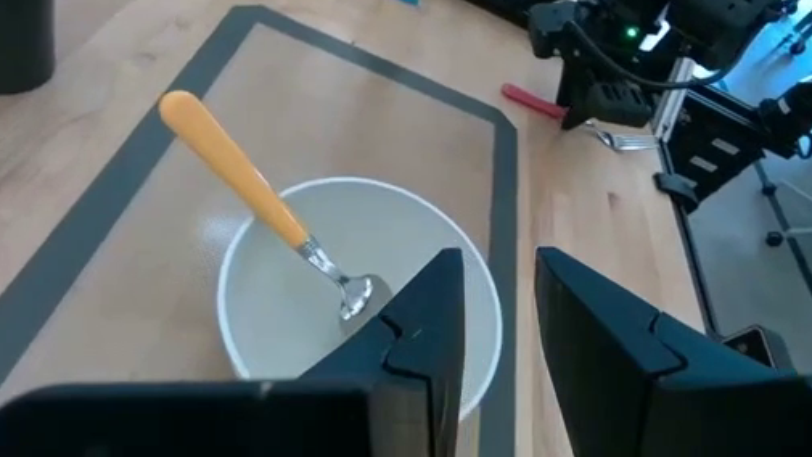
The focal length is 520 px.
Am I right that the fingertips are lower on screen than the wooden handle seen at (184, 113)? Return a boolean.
true
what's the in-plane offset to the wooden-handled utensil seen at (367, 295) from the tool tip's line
left by 58 mm, down by 114 mm
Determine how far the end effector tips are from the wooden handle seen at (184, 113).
187 mm
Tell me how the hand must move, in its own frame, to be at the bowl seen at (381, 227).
left by 52 mm, down by 86 mm, forward by 197 mm
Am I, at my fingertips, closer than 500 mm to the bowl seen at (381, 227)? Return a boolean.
true
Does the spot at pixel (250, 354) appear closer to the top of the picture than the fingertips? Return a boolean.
false
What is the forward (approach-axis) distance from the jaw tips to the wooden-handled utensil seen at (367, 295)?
165 mm
